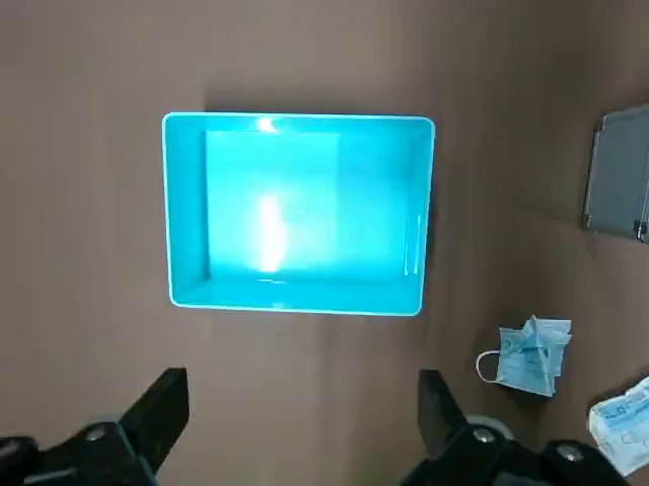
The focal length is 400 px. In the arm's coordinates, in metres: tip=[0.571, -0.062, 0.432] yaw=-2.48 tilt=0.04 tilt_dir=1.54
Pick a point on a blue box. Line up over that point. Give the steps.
Blue box: pixel (298, 212)
Spot straight below the gripper: (332, 237)
Offset right in the image ≈ -0.049 m
Offset up in the image ≈ 0.038 m
Image right, in the arm's axes = (cos(yaw), sin(yaw)) = (cos(-2.48), sin(-2.48)) = (-0.789, -0.614)
Image up, in the arm's axes = (-sin(yaw), cos(yaw)) = (0.614, -0.789)
Move = offset right * image right + offset up * image up = -0.049 * (-0.789, -0.614) + 0.038 * (0.614, -0.789) = (0.062, 0.000) m
New position = tip + move = (0.571, -0.062) + (0.062, 0.000) = (0.633, -0.062) m
Length of the move = sqrt(0.062^2 + 0.000^2) = 0.062 m
Already lined up (within 0.02 m)? 0.062 >= 0.02, so no
